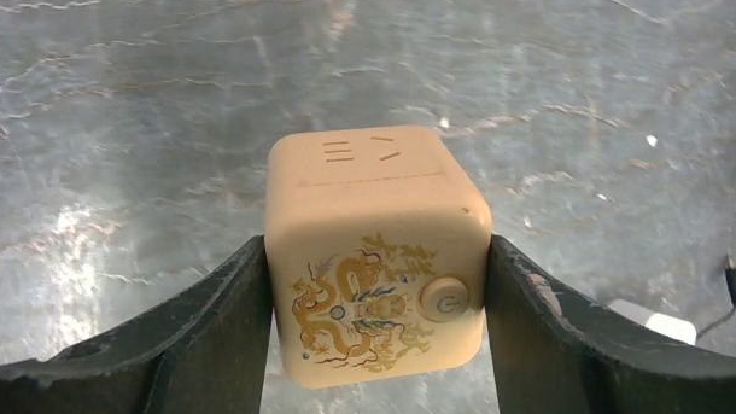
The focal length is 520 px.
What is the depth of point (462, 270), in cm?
12.8
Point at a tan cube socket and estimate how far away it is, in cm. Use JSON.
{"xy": [361, 179], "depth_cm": 13.2}
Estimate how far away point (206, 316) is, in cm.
8.7
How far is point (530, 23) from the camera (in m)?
0.289
